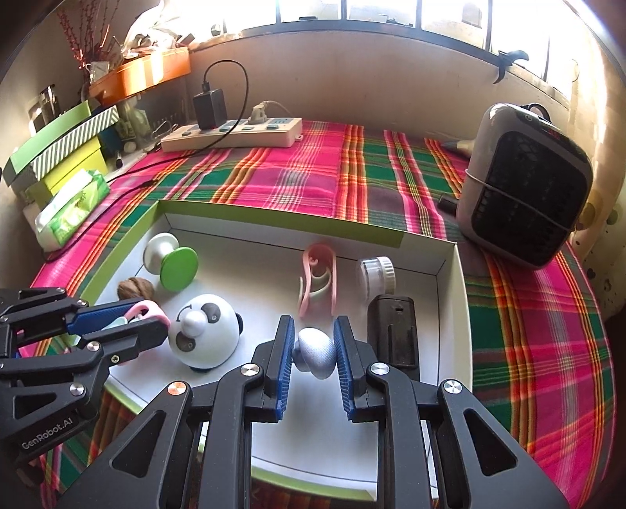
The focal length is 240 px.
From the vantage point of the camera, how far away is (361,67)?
33.2 centimetres

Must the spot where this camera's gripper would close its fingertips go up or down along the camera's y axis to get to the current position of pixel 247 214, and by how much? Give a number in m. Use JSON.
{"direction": "up", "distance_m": 0.070}

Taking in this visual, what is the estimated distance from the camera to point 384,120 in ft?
1.293

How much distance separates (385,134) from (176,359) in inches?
16.84

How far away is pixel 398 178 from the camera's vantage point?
10.20 inches

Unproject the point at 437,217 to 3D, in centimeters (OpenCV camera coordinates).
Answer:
(12.1, -4.3, 20.6)

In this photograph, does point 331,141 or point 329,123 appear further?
point 329,123

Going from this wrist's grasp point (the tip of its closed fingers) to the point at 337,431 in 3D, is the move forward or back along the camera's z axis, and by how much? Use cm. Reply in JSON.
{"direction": "back", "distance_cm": 2.9}

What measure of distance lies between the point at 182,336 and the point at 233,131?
314 mm

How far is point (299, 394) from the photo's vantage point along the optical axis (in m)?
0.115

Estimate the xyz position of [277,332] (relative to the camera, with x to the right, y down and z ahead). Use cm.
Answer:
(-1.5, 3.1, 10.3)

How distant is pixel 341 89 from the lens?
37.7cm

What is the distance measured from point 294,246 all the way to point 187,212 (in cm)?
9.5

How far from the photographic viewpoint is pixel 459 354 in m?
0.100

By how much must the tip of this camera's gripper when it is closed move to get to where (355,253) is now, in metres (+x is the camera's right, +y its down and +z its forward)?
(0.029, -0.043, 0.033)

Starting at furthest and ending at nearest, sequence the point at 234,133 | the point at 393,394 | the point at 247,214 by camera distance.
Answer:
the point at 234,133
the point at 247,214
the point at 393,394

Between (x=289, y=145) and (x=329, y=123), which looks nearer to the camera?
(x=289, y=145)

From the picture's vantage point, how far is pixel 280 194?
0.232 meters

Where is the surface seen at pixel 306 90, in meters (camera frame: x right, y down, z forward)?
(-0.009, -0.348, 0.396)

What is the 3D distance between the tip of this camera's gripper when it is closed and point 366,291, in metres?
0.037

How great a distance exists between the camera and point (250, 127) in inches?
12.37

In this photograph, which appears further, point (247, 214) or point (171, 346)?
point (247, 214)

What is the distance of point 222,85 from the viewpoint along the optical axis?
413mm

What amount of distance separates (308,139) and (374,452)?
1.238ft

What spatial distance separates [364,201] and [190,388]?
8.27 inches

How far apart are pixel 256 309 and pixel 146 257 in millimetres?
90

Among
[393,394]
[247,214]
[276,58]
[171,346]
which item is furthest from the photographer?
[276,58]
